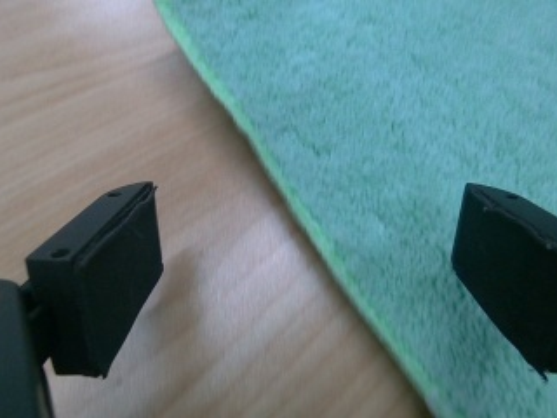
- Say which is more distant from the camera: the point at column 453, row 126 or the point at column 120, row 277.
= point at column 453, row 126
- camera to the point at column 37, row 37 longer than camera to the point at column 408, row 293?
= yes
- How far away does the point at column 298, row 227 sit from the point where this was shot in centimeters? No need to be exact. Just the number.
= 12
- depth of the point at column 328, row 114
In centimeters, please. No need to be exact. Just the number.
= 13
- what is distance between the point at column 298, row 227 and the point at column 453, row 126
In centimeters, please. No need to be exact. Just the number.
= 7
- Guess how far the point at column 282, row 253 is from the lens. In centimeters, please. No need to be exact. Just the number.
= 12
